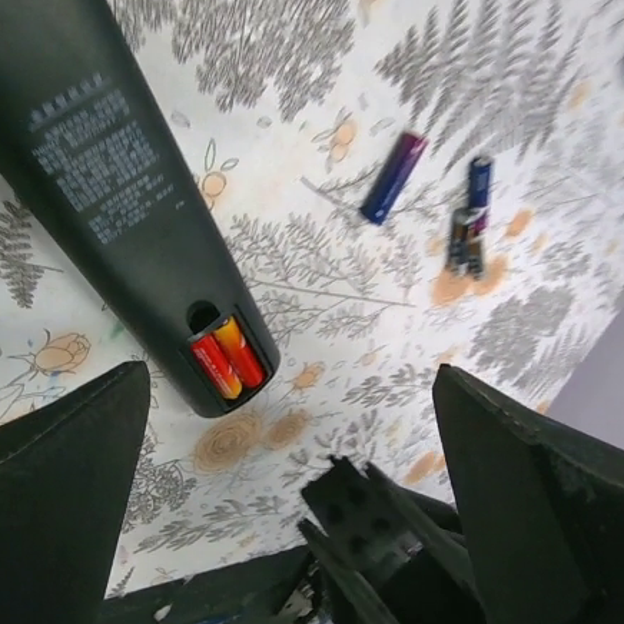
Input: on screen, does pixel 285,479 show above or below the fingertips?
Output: below
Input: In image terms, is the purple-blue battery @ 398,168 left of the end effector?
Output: no
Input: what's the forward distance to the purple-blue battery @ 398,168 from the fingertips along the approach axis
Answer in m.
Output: 0.124
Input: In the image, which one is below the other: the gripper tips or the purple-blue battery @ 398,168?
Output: the gripper tips
